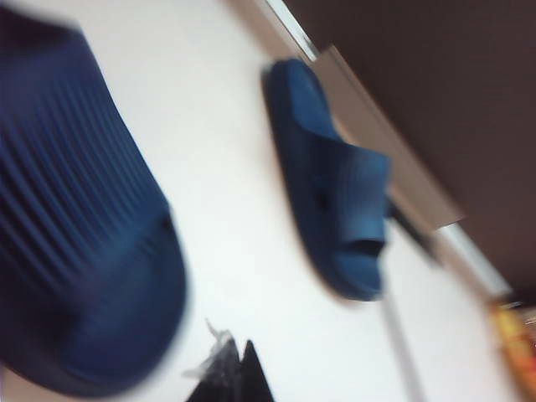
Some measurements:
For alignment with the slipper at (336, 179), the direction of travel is right.
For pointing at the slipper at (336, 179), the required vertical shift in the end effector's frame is down.
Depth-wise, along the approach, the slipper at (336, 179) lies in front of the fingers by 10.5 inches.
